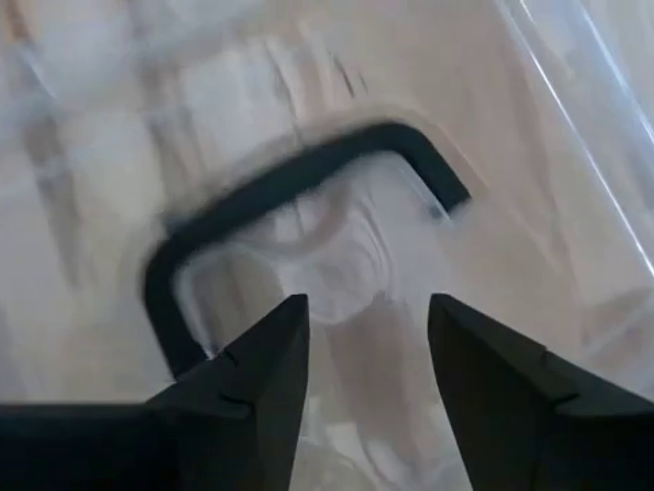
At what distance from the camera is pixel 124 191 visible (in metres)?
0.125

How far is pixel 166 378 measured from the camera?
0.123 m

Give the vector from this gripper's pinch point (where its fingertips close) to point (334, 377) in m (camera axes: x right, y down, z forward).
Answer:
(-0.009, 0.020, 0.023)

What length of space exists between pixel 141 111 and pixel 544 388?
12.3 cm

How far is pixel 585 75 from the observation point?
0.161 metres

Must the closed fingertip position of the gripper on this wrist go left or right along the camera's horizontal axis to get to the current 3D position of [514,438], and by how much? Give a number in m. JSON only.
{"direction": "right", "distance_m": 0.017}

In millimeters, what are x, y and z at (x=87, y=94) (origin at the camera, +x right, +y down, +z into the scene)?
(-68, -43, 126)

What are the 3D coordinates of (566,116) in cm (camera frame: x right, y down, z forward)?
(8.6, -4.6, 15.8)

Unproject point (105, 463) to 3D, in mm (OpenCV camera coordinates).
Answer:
(-18, 17, 35)

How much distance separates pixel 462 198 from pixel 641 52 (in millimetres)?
97

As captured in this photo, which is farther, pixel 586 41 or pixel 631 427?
pixel 586 41

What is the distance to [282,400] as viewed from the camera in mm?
73

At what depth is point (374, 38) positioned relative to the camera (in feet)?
0.480

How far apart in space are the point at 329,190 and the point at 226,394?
0.084 m

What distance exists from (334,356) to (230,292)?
3.6 cm

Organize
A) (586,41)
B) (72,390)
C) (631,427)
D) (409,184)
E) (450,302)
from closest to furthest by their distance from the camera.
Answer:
(631,427)
(450,302)
(72,390)
(409,184)
(586,41)

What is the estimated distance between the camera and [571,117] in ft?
0.519

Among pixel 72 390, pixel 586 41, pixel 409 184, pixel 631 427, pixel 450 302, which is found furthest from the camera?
pixel 586 41

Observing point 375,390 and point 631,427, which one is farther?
point 375,390

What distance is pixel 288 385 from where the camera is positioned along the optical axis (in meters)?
0.077

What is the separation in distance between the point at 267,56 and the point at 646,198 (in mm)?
145

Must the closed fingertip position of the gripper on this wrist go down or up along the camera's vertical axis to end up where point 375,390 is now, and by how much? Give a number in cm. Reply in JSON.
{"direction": "down", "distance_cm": 2.5}

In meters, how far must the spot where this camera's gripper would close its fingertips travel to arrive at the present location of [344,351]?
0.028

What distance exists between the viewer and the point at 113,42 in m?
0.130

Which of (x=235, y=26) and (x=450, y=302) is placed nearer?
(x=450, y=302)

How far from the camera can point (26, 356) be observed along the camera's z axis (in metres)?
0.117

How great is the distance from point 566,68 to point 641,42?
3.6 centimetres
